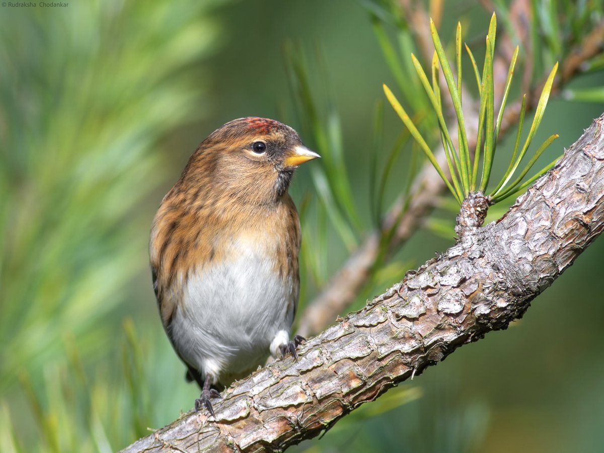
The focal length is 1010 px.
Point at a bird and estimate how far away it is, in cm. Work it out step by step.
Position in the image: (231, 254)
Edge pixels: (209, 411), (248, 117)
Size in pixels = sqrt((248 - 209)^2 + (411 - 117)^2) = 297 px
True size ≈ 9.7 cm
Distance = focal length * true size / size in pixels = 1010 * 9.7 / 297 = 33.0 cm
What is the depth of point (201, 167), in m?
0.344
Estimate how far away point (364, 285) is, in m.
0.282
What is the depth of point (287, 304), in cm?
32.6
